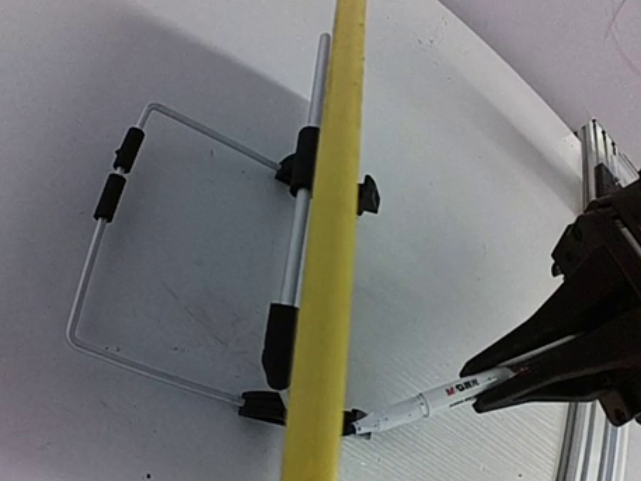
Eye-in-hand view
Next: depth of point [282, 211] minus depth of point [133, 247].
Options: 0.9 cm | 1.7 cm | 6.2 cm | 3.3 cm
6.2 cm
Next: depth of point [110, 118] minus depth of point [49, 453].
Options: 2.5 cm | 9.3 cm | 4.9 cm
9.3 cm
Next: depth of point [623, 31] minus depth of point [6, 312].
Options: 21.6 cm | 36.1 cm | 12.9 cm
36.1 cm
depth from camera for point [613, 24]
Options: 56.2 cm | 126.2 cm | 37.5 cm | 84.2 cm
56.2 cm
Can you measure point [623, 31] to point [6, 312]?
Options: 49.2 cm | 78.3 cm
78.3 cm
